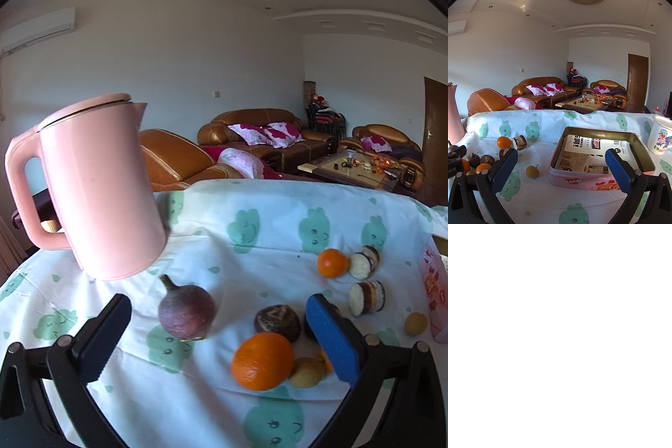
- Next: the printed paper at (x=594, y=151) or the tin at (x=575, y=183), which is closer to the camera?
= tin
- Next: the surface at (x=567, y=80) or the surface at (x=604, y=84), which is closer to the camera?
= surface at (x=604, y=84)
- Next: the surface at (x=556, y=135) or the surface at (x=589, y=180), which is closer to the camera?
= surface at (x=589, y=180)
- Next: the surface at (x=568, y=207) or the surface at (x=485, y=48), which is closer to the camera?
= surface at (x=568, y=207)
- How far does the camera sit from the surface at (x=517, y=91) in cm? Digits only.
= 237.8
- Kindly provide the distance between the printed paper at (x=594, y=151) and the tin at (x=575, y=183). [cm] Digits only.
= 11.9
